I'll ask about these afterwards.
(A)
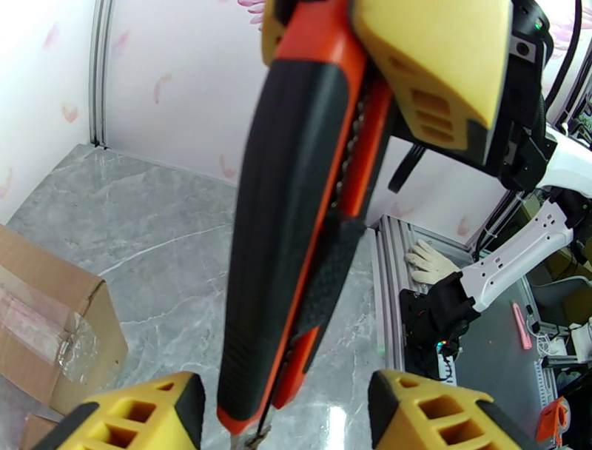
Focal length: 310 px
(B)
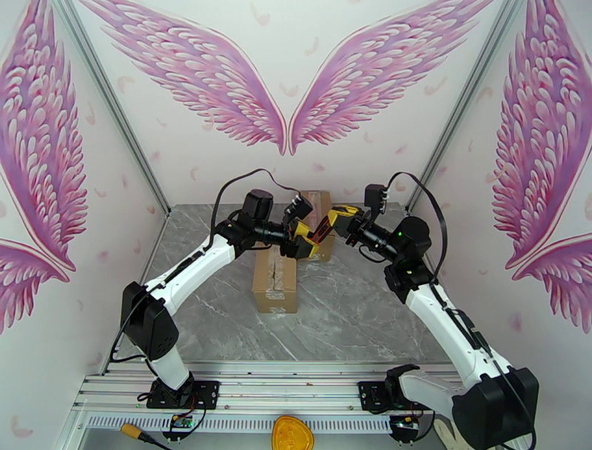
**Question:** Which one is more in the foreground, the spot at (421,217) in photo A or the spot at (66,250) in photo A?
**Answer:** The spot at (66,250) in photo A.

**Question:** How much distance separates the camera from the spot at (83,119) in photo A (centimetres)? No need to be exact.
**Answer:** 56 centimeters.

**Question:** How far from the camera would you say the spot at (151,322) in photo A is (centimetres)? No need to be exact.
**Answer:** 38 centimeters.

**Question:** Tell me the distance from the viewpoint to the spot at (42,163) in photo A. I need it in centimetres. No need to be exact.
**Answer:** 45 centimeters.

